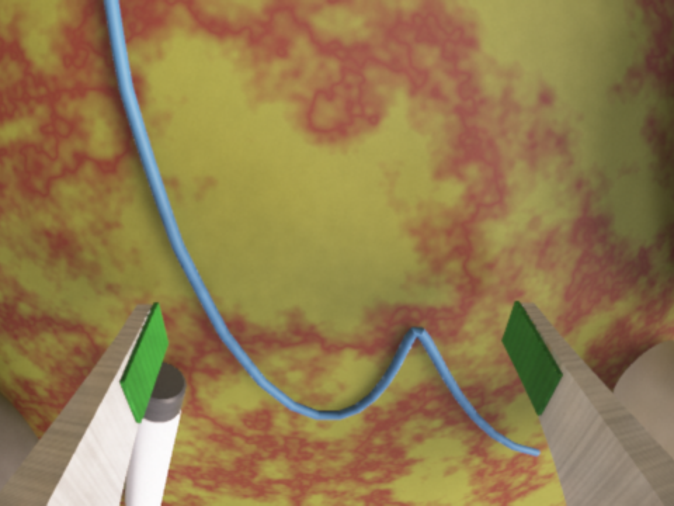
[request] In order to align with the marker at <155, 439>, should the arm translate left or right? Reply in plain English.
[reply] Aligning the TCP with the marker at <155, 439> requires a shift to the left.
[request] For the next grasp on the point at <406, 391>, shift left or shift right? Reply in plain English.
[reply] With respect to the fingers, the point at <406, 391> is located on the right.
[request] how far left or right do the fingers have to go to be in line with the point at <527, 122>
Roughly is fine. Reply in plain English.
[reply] I need to move sideways to line up with the point at <527, 122>, and the move is 50 mm to the right.
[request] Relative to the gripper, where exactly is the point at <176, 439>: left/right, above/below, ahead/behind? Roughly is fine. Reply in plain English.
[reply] The end effector reaches the point at <176, 439> with its fingertips after moving 65 mm to the left, 82 mm down and 17 mm forward.
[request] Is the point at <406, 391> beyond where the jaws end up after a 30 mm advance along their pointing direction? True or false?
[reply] False.
